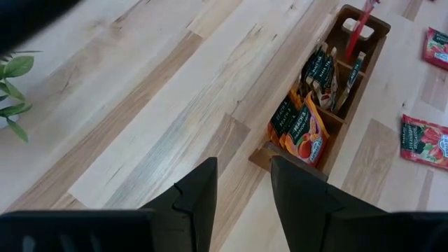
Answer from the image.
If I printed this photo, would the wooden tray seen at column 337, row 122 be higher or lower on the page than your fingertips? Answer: Higher
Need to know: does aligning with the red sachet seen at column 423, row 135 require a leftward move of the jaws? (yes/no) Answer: No
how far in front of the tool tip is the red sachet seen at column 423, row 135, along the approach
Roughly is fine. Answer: 19 centimetres
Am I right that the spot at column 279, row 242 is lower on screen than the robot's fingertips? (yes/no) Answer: Yes
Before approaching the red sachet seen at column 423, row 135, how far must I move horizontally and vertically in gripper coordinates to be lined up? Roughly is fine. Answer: 26 centimetres right, 6 centimetres down
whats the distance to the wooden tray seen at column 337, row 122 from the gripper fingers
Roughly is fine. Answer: 19 centimetres
